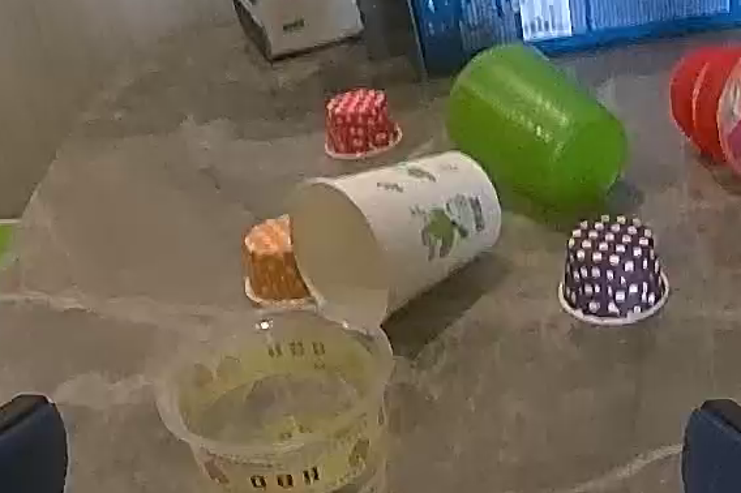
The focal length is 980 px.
Operator: Between the white paper cup at (x=390, y=232) and the green cup at (x=551, y=145), which is at greater depth?
Robot: the green cup
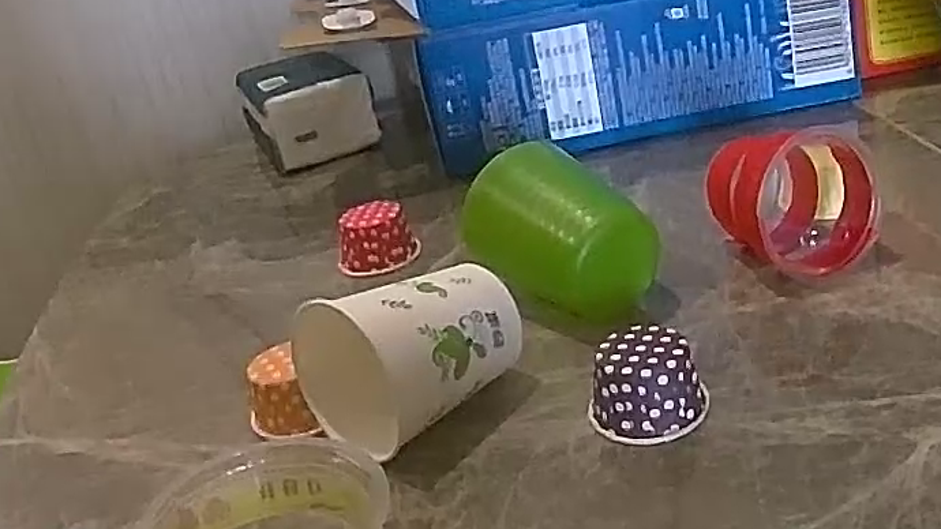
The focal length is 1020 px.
Operator: Between the white paper cup at (x=386, y=361) and the green cup at (x=544, y=220), which is at greater depth?
Robot: the green cup
